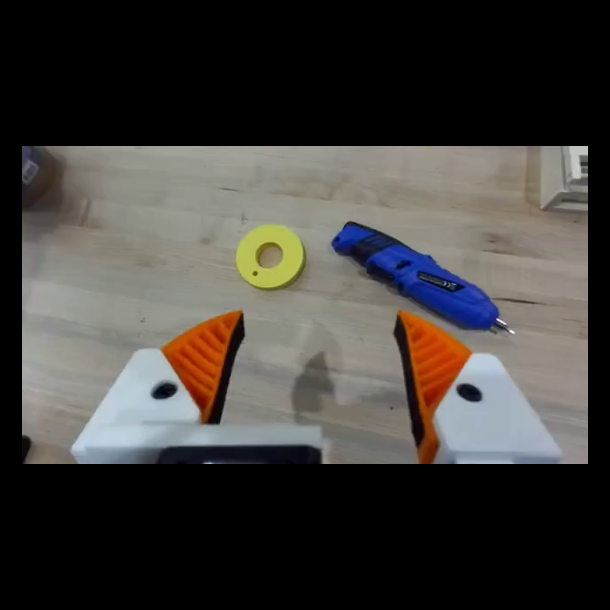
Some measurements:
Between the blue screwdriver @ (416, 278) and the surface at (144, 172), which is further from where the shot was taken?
the surface at (144, 172)

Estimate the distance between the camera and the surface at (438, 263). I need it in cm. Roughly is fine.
about 41 centimeters

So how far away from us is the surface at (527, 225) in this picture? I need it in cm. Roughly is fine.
about 41 centimeters

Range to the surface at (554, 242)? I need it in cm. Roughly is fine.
about 41 centimeters

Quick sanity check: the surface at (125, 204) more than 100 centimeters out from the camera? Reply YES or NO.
NO

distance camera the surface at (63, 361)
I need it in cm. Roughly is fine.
about 43 centimeters

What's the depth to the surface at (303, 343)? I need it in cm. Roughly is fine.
about 41 centimeters

